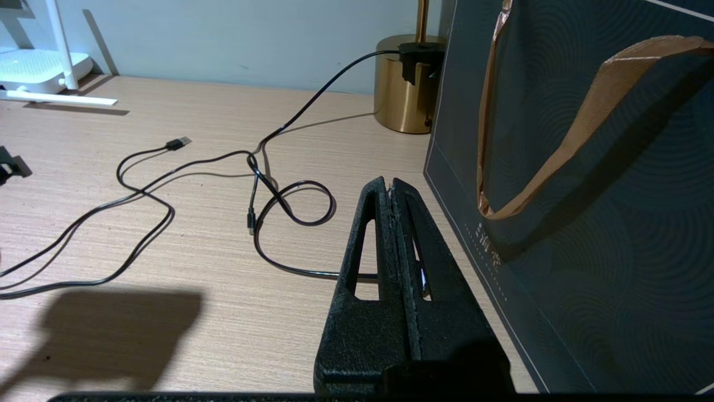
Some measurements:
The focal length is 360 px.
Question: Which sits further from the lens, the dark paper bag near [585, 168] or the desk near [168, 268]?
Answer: The desk

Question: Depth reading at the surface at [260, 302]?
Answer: 33 cm

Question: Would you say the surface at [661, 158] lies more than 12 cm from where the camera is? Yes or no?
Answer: Yes

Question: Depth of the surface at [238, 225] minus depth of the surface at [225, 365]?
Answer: 11 cm

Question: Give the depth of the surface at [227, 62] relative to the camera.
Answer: 64 cm

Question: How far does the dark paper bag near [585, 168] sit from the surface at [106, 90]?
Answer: 74 cm

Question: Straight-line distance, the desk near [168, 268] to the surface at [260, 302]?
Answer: 11 cm

